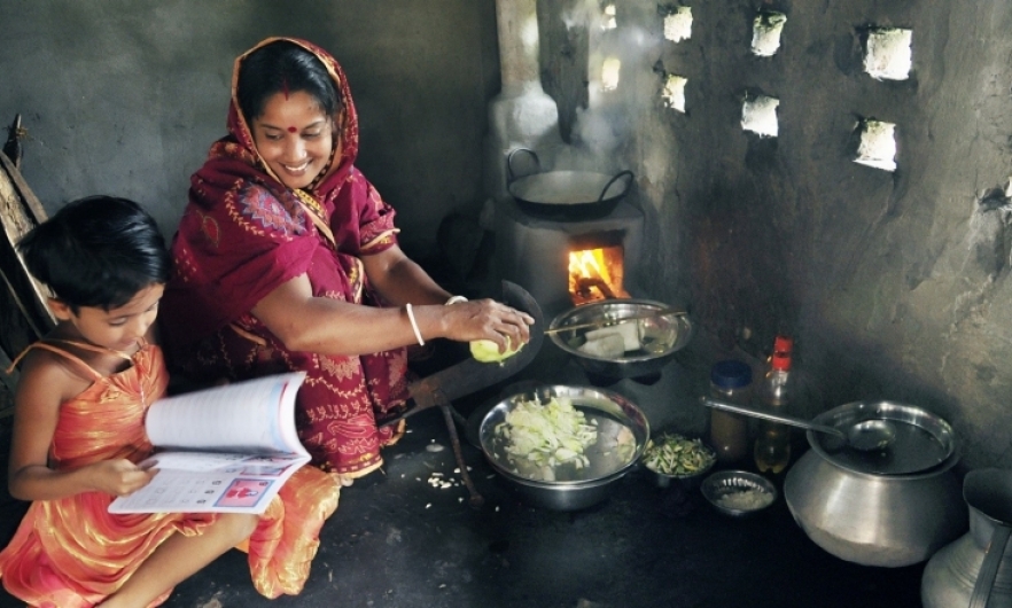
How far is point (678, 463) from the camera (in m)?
3.150
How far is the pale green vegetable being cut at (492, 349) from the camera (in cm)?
286.3
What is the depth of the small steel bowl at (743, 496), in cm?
312.7
